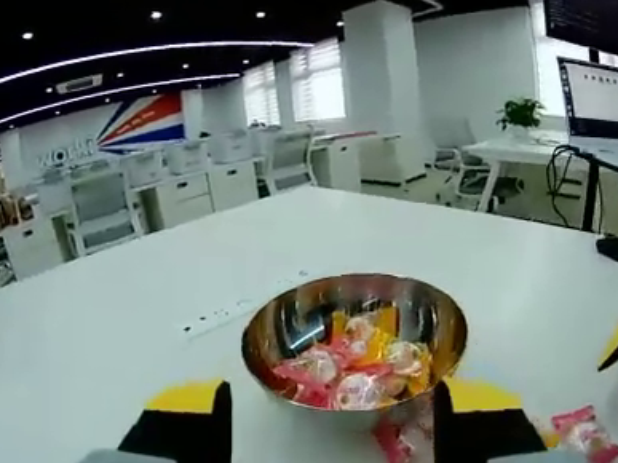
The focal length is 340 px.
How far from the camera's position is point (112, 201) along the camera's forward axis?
6.388ft

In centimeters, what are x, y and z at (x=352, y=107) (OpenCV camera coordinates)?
(57.8, -170.3, 440.1)

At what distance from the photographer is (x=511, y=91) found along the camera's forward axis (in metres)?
3.735

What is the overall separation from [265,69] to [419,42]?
293.7cm

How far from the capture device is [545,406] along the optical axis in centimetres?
23.5

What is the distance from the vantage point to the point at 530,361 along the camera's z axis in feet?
0.976

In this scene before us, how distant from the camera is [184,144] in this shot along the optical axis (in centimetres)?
226.1

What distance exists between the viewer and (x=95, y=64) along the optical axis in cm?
446.0

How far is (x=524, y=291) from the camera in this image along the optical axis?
0.428 meters

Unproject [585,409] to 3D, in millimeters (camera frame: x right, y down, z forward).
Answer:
(253, 171, 201)

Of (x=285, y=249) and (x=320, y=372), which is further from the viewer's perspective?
(x=285, y=249)

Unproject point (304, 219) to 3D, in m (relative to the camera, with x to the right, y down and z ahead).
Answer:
(-0.013, -0.032, 0.907)

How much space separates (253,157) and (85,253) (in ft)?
4.842

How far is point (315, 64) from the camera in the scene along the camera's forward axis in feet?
17.771

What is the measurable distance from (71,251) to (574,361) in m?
2.513

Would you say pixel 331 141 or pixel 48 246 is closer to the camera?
pixel 48 246

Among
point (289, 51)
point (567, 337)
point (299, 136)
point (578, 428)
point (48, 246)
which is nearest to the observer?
point (578, 428)

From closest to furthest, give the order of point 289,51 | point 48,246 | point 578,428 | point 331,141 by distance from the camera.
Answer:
1. point 578,428
2. point 48,246
3. point 331,141
4. point 289,51

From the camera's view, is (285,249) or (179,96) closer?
(285,249)

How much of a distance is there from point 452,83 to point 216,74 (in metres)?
4.512

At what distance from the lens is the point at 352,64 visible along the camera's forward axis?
4188mm

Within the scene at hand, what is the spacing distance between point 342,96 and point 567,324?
17.711 feet

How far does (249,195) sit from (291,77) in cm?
414.1
